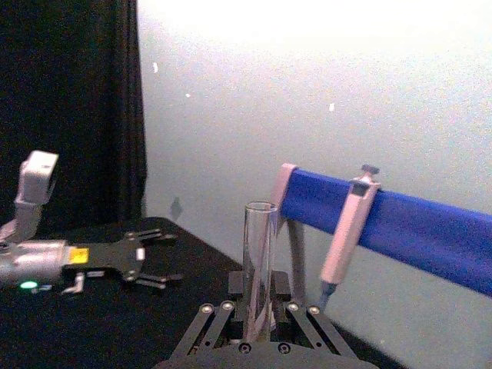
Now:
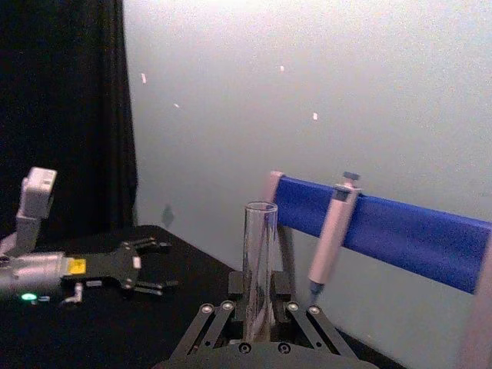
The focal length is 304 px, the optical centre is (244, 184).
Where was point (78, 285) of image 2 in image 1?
[80, 275]
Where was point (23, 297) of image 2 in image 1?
[22, 285]
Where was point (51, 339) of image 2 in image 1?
[50, 329]
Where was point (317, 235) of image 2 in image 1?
[331, 232]
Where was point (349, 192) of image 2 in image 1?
[367, 187]
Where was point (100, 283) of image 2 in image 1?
[101, 274]
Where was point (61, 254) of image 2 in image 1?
[63, 242]
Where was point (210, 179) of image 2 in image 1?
[219, 172]
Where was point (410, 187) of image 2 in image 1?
[433, 184]
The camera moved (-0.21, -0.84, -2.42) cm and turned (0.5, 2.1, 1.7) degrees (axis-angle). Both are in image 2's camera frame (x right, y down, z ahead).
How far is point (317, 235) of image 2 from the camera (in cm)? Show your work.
In image 1: (331, 232)
Lens distortion: small
With the camera's turn undone = (331, 232) rotated by (-0.5, -2.1, -1.7) degrees = (321, 232)
Disparity in x = 321 - 317 = 4 px, too small to triangulate
Depth ≈ 39.8 cm
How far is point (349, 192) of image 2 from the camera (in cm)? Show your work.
In image 1: (367, 187)
Lens distortion: small
With the camera's turn undone = (367, 187) rotated by (-0.5, -2.1, -1.7) degrees = (354, 186)
Disparity in y = 186 - 192 = -6 px, too small to triangulate
Depth ≈ 34.8 cm
